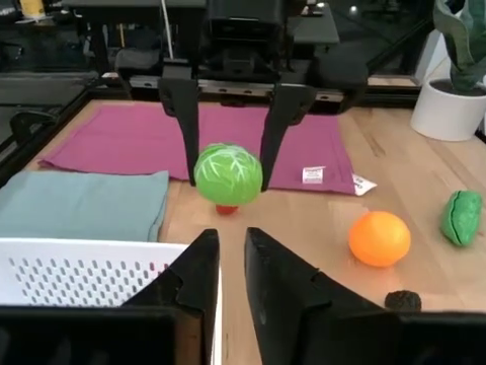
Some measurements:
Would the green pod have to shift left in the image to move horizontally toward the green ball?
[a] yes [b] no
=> [a] yes
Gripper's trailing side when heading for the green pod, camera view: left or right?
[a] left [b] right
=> [a] left
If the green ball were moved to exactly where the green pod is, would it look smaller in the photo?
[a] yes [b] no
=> [a] yes
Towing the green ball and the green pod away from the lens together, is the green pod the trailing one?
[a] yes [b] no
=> [b] no
